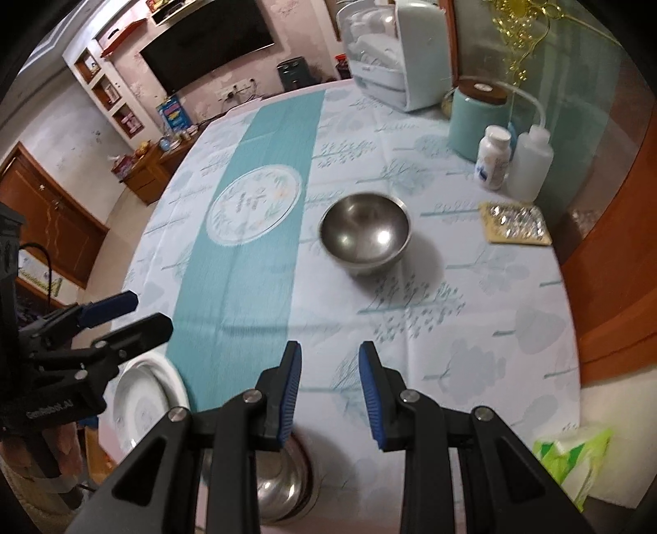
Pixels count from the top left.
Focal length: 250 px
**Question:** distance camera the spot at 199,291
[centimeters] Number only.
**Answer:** 38.0

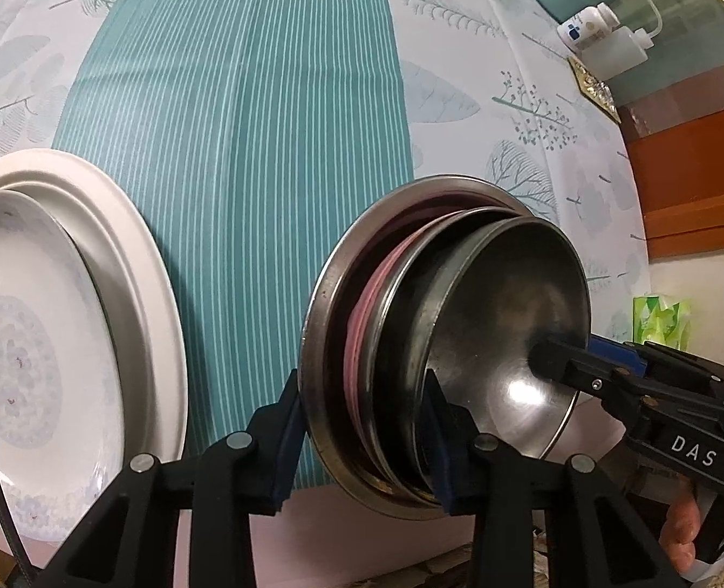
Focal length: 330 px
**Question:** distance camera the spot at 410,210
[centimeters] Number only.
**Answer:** 11.2

